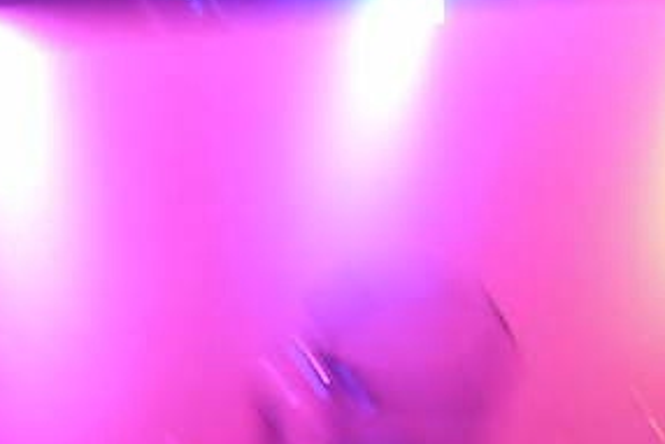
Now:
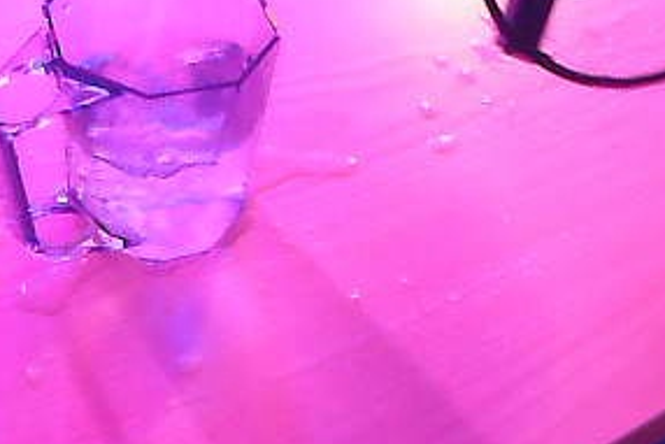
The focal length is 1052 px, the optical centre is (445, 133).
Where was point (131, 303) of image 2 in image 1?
out of view
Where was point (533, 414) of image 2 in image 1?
out of view
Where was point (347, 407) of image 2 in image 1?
out of view
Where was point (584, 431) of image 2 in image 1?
out of view
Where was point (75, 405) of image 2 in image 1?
out of view
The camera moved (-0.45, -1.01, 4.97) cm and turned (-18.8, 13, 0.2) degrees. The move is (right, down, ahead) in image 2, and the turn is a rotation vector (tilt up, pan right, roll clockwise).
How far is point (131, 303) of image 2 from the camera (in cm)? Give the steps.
In image 1: out of view, so can't triangulate
Estimated depth ≈ 41.6 cm
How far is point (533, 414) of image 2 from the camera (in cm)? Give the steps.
In image 1: out of view, so can't triangulate
Estimated depth ≈ 41.6 cm
